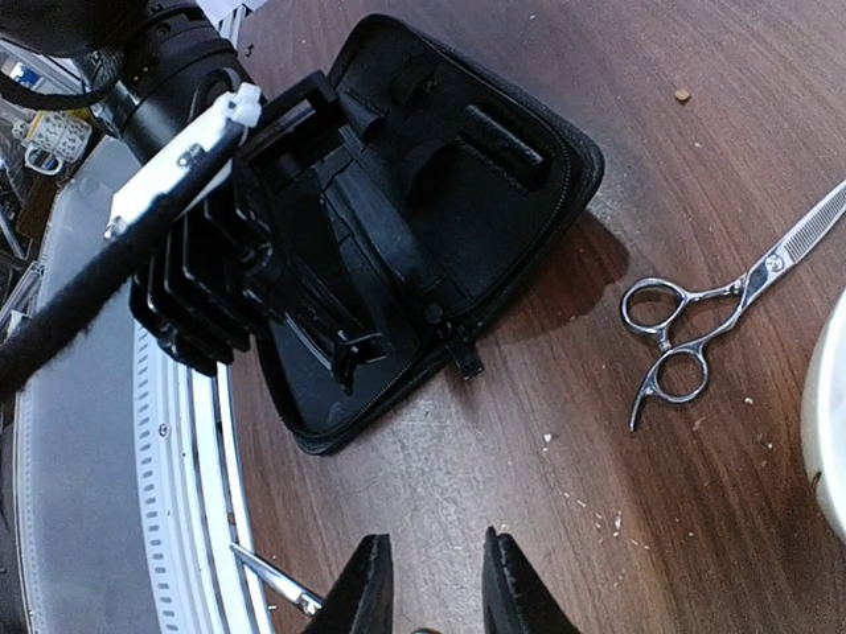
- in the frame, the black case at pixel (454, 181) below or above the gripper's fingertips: Above.
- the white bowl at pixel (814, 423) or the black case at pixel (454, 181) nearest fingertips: The white bowl.
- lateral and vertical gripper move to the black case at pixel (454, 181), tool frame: 0.010 m to the right / 0.060 m up.
